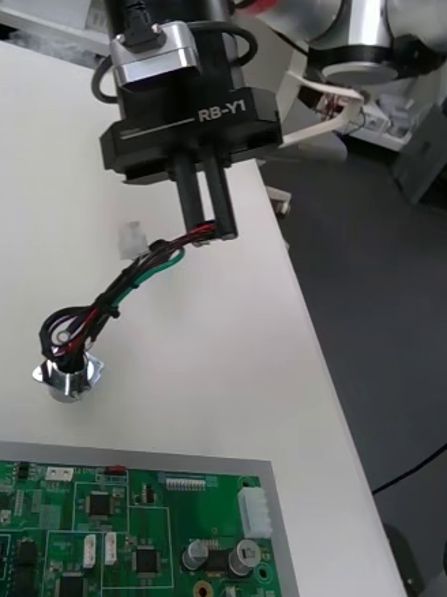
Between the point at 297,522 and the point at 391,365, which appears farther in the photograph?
the point at 391,365

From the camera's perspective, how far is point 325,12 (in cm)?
50.1

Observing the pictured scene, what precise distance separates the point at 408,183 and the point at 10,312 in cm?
313.8

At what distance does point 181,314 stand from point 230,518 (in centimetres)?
34.2

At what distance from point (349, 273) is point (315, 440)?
1.910 m

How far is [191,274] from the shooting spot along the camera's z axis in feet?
2.162

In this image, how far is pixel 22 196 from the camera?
63.3cm

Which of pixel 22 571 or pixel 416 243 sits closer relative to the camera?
pixel 22 571

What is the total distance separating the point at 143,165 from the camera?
0.367 metres

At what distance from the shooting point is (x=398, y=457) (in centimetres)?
171.7

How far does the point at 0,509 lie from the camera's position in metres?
0.240

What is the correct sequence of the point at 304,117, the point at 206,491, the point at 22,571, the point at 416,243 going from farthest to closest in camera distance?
the point at 416,243, the point at 304,117, the point at 206,491, the point at 22,571

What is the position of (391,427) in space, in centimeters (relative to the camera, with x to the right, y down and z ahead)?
(56.2, 42.9, 180.2)

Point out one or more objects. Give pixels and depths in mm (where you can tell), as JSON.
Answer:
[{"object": "board", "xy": [109, 573], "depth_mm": 240}, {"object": "harness", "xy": [109, 295]}]

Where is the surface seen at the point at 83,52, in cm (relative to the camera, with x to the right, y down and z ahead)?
(-66.0, -116.5, 246.3)

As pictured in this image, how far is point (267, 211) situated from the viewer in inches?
32.71

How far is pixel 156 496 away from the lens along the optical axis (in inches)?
10.69

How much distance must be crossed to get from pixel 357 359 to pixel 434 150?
5.628ft
